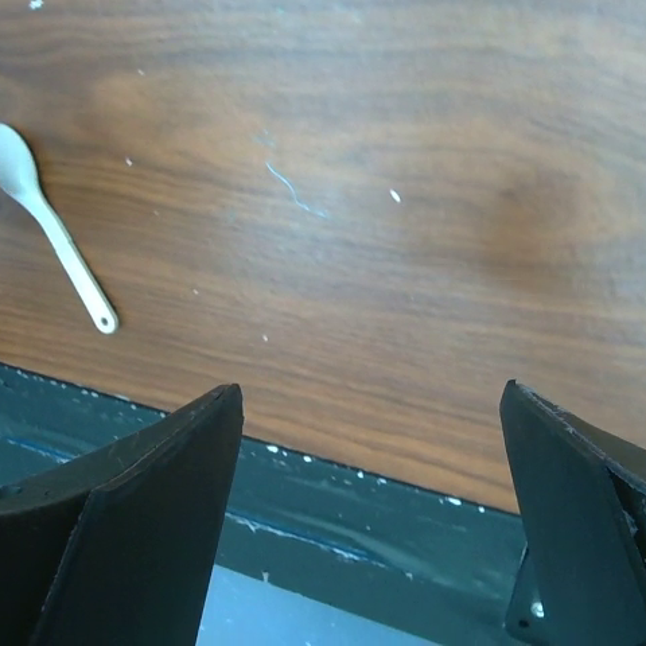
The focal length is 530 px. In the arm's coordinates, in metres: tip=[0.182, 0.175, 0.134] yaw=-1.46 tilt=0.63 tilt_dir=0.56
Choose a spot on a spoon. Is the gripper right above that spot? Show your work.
Spoon: at (7, 154)
Spot straight below the gripper: (449, 292)
Gap right in the image ≈ -0.259 m
Gap up in the image ≈ 0.066 m
Image right, in the arm's axes = (cos(yaw), sin(yaw)) = (cos(-1.46), sin(-1.46)) = (0.111, -0.994)
Image up, in the arm's axes = (-sin(yaw), cos(yaw)) = (0.994, 0.111)
Move = gap right * image right + gap up * image up = -0.259 * (0.111, -0.994) + 0.066 * (0.994, 0.111) = (0.037, 0.265) m
Target = tip + move = (0.182, 0.175) + (0.037, 0.265) = (0.219, 0.440) m
Distance to move = sqrt(0.037^2 + 0.265^2) = 0.268 m
Lined up (within 0.02 m)? 0.268 >= 0.02, so no
